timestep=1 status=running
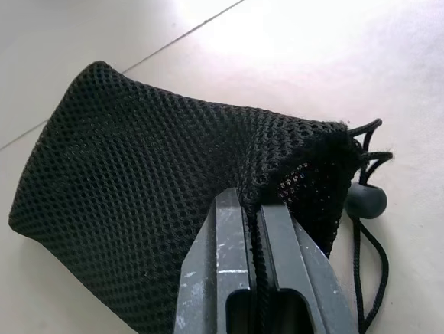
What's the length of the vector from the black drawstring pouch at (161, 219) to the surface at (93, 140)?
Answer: 49 mm
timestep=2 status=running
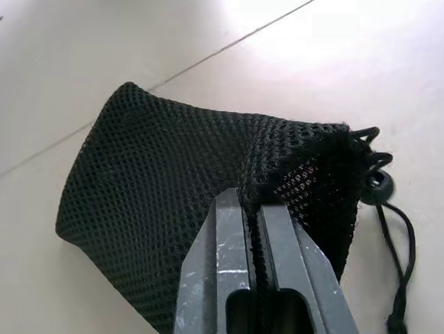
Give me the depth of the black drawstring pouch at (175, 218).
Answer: 104 mm
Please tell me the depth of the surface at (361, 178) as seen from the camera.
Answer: 91 mm
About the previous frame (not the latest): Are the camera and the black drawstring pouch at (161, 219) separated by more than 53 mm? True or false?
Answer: True
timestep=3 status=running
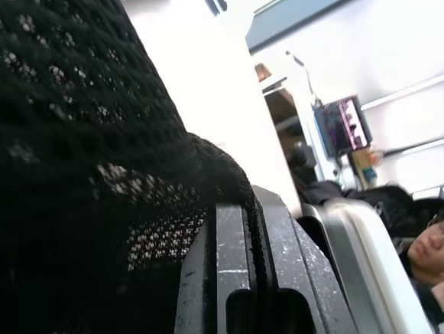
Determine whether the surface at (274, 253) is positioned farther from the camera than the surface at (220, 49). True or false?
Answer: False
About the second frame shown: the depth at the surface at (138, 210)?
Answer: 116 mm
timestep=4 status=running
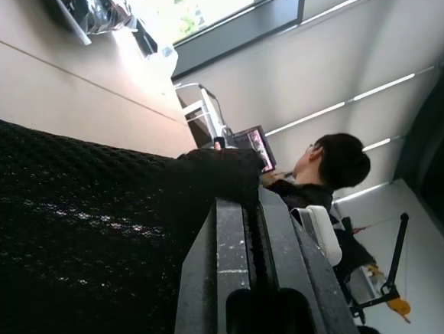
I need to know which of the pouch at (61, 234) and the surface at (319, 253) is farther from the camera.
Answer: The pouch at (61, 234)
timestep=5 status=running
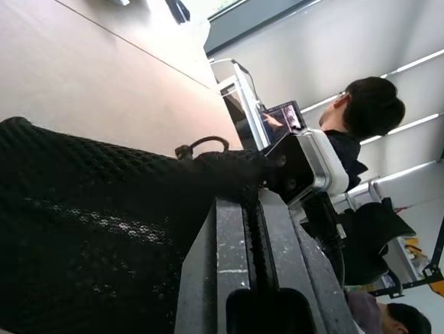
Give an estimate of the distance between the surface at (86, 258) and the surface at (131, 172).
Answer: 32 mm
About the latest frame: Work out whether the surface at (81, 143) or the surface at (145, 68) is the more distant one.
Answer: The surface at (145, 68)
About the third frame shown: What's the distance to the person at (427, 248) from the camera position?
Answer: 870 mm
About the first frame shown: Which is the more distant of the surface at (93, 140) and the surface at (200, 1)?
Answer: The surface at (200, 1)
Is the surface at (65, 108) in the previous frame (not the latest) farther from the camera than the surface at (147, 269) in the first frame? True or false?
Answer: True
